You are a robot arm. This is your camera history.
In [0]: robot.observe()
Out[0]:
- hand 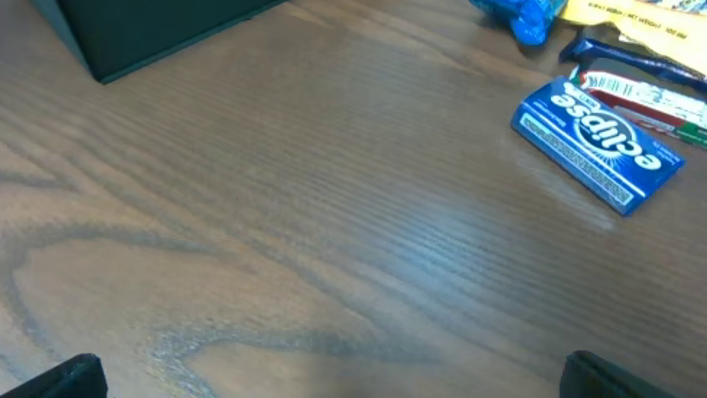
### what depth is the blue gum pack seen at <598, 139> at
9.5 inches.

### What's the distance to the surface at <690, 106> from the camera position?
10.4 inches.

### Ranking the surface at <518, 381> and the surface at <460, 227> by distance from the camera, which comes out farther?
The surface at <460, 227>.

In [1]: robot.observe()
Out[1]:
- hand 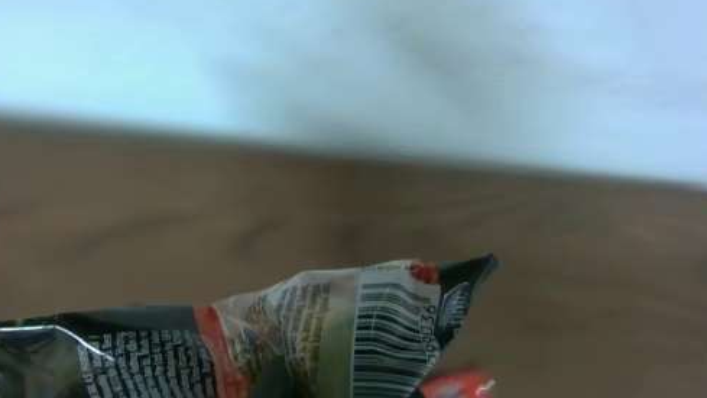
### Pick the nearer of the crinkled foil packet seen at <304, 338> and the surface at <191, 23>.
The crinkled foil packet seen at <304, 338>.

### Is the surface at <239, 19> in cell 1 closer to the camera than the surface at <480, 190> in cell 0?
Nope.

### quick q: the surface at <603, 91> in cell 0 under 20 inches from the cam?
Yep.

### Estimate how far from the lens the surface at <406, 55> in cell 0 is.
12.0 inches.

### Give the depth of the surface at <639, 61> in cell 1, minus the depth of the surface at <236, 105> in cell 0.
3.4 inches.

